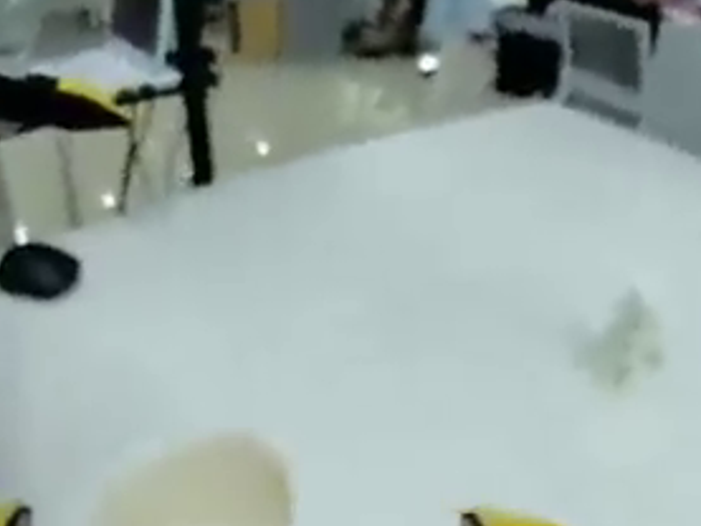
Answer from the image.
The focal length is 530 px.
### Give an estimate of the distance between pixel (310, 46) and the white table at (418, 347). Measure in mm. Digits only.
5202

### Say which is nearer to the lens: the white table at (418, 347) or pixel (451, 519).
pixel (451, 519)

### Let me know the depth of pixel (421, 322). Measure in mm. Digits only.
438

### what depth is pixel (261, 314) at
Measure in mm. Digits only.
436

### Find the depth of pixel (315, 54). Measure in mm. Digits only.
5184

### For my depth test, please say which of pixel (373, 461) and pixel (310, 46) is the farther object.
pixel (310, 46)

### How far is pixel (451, 519) to pixel (117, 67), in mm? Digits only.
629

